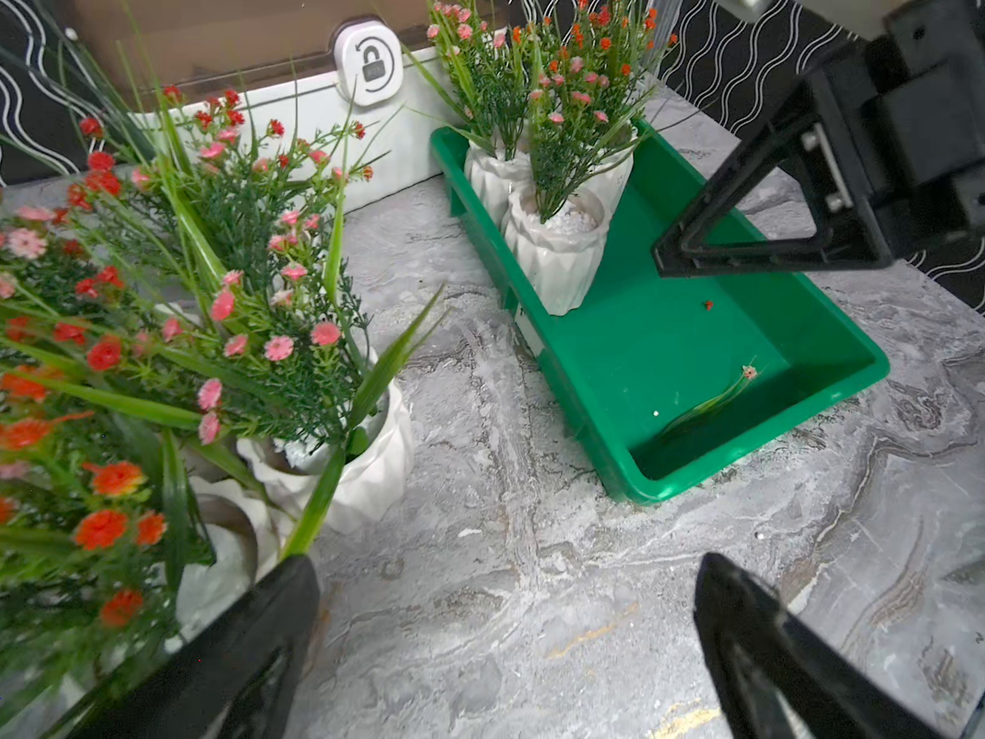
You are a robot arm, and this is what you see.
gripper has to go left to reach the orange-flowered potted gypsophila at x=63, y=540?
Yes.
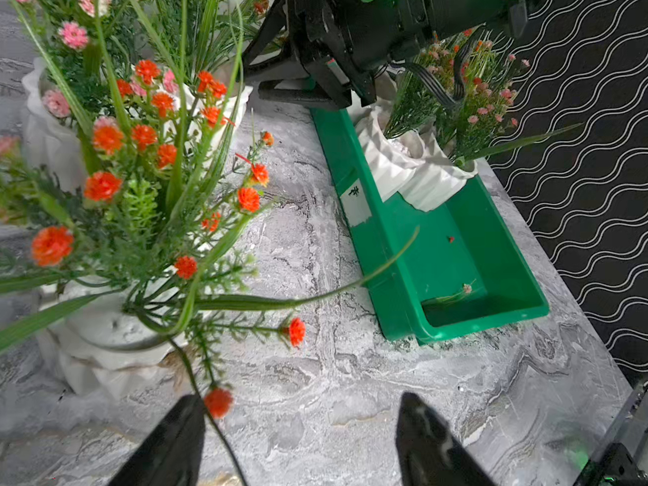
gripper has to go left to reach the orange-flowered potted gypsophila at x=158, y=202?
Yes.
